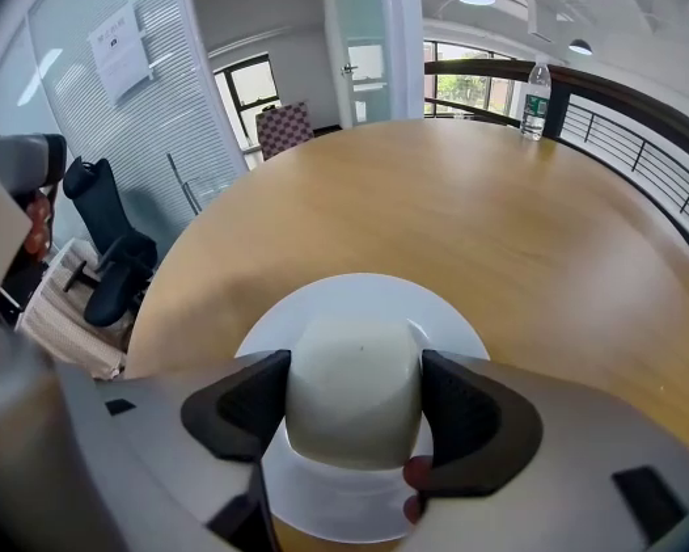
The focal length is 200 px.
Would you say the cream cup near <354, 374> lies more than 0.1 m from where the camera is?
no
How far is the surface at <260, 337> from me, looking through this camera? I need it in meters.
approximately 0.127 m
What's the distance to the white plate near <356, 298> from the camera position? I need it in meters.
approximately 0.134 m
Say how far the surface at <346, 420> is from the surface at <518, 273>. I need it in meters.
approximately 0.160 m
Depth check: is the round wooden table near <504, 213> in front of the surface at <346, 420> from the camera's point of view?
no
When you look at this picture and think about how far things are from the camera, which would you say is nearer, the surface at <453, 219> or the surface at <308, 197>?
the surface at <453, 219>
Compare the depth of the surface at <318, 91> and the surface at <518, 273>. Which is farther?
the surface at <318, 91>
Estimate how far from the lens the surface at <494, 93> is. I need it in meters.
approximately 2.905 m
